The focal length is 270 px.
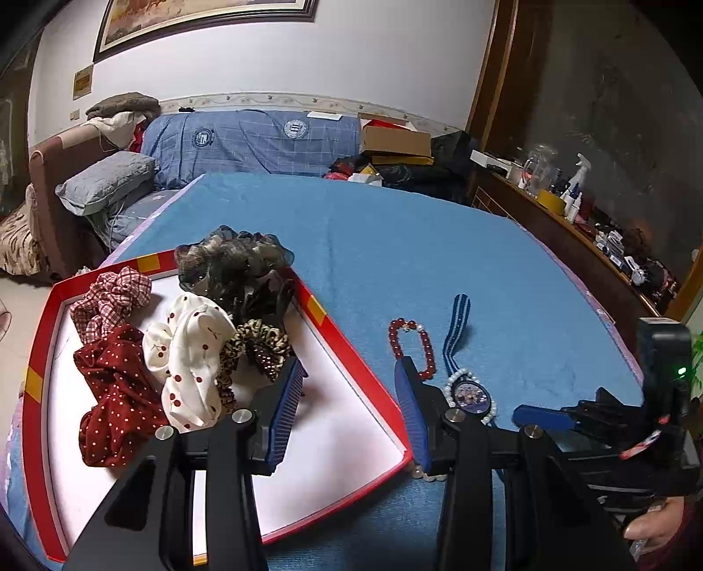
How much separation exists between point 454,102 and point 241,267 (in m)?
1.936

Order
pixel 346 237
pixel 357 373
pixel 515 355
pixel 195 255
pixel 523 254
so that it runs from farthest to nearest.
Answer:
pixel 523 254 > pixel 346 237 > pixel 515 355 > pixel 195 255 > pixel 357 373

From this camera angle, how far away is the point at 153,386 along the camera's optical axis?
128mm

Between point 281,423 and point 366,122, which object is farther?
point 366,122

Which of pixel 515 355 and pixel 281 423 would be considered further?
pixel 515 355

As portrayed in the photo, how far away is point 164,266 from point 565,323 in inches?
21.81

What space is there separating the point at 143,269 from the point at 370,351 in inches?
9.56

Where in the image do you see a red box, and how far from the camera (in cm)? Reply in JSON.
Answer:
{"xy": [349, 350], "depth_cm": 18.8}

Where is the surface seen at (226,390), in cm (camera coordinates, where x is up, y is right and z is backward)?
(-5.6, -7.1, -13.8)

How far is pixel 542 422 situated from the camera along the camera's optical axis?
15.7 cm

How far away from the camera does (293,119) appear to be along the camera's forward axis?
130.5cm

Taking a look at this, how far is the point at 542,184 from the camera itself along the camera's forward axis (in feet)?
2.423

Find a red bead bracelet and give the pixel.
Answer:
(429, 352)

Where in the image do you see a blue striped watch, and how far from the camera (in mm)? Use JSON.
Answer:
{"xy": [470, 393], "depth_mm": 203}

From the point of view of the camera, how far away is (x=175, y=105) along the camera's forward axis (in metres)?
1.243

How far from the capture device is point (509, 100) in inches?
37.39

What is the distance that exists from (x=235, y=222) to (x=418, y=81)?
170.9 centimetres

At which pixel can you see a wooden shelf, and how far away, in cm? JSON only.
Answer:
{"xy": [542, 222], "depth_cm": 70.7}

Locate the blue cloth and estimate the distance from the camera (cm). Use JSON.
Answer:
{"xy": [440, 246], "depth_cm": 42.4}

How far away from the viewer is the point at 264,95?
52.35 inches

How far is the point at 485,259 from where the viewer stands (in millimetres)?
428

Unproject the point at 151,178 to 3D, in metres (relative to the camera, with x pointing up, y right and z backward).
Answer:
(0.707, -1.220, -1.216)
